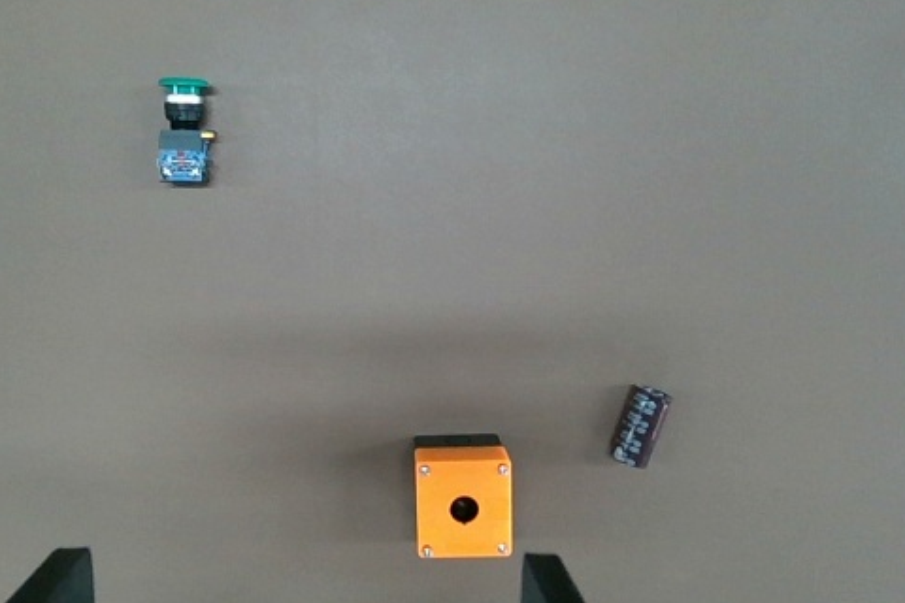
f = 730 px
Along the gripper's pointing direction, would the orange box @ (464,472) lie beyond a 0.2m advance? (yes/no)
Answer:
Yes
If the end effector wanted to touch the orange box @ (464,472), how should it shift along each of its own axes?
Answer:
Right 0.091m, down 0.110m, forward 0.377m
